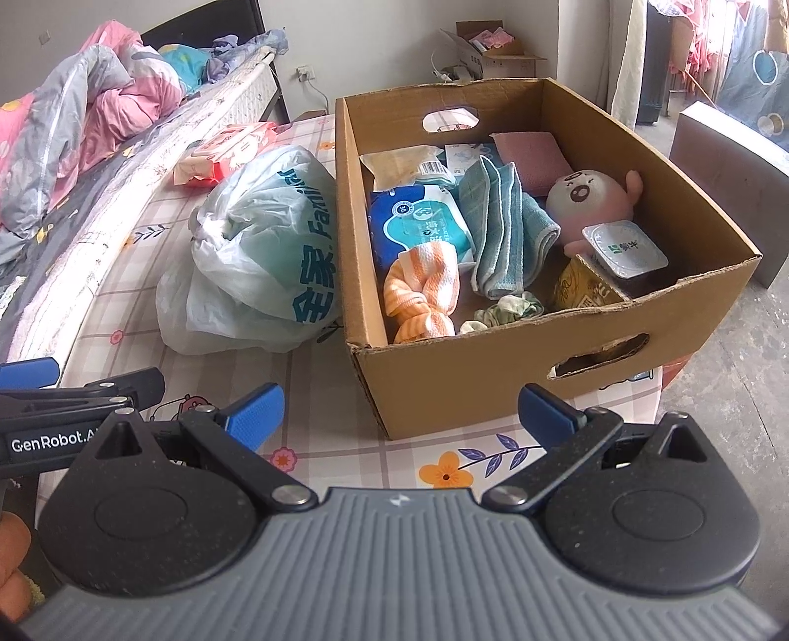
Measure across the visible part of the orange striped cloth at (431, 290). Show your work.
True size ≈ 5.6 cm
Edge pixels: (384, 296), (458, 287)
Apparent size = sqrt((458 - 384)^2 + (296 - 287)^2) = 75 px
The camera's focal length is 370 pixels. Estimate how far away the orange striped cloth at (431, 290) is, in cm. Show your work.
Distance from the camera = focal length * true size / apparent size = 370 * 5.6 / 75 = 27.6 cm
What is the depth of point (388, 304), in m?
0.272
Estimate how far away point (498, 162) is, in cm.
43.1
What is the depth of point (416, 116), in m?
0.442
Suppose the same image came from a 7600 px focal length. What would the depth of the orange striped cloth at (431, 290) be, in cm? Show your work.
Distance from the camera = focal length * true size / apparent size = 7600 * 5.6 / 75 = 567.5 cm
